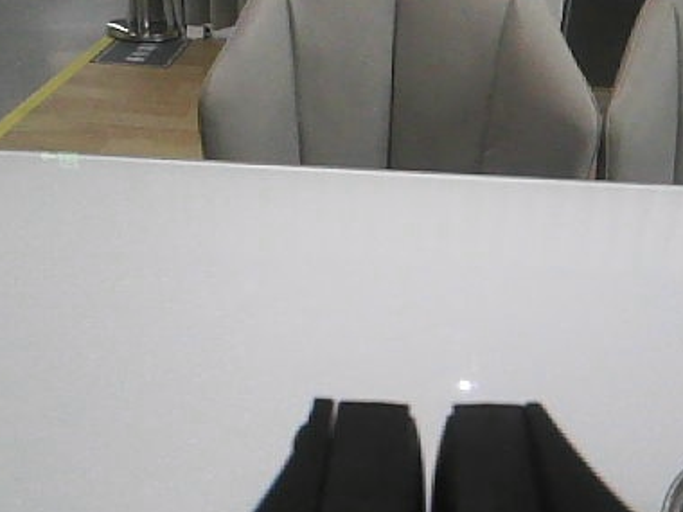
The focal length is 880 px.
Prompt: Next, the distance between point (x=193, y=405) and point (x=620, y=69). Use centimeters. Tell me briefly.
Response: Straight-line distance, point (x=193, y=405) to point (x=620, y=69): 76.4 centimeters.

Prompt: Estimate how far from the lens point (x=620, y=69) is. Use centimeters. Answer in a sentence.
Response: Seen from the camera, point (x=620, y=69) lies at a depth of 108.4 centimeters.

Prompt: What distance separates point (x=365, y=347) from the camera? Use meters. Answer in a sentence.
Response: The distance between the lens and point (x=365, y=347) is 0.611 meters.

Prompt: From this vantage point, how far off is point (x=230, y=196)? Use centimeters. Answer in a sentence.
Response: Along the camera's viewing axis, point (x=230, y=196) is 81.6 centimeters out.

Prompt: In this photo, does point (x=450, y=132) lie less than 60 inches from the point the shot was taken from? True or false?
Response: True.

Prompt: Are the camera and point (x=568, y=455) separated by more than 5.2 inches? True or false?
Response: False.

